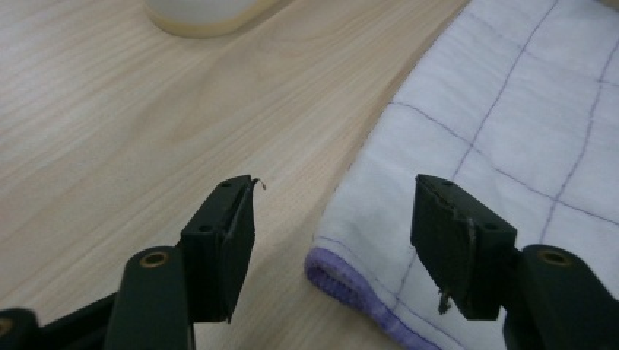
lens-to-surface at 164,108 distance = 0.154 m.
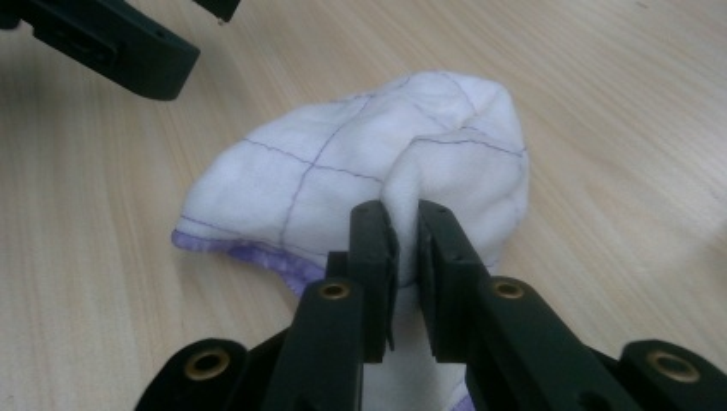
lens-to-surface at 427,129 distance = 0.129 m.
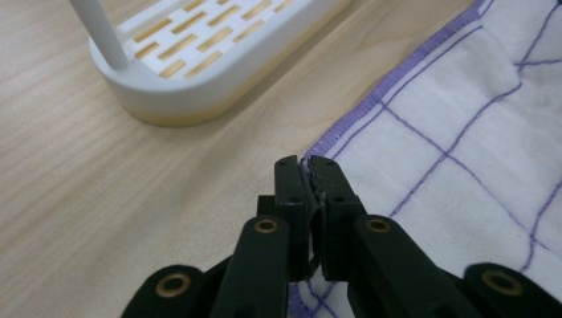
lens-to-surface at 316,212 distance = 0.085 m.
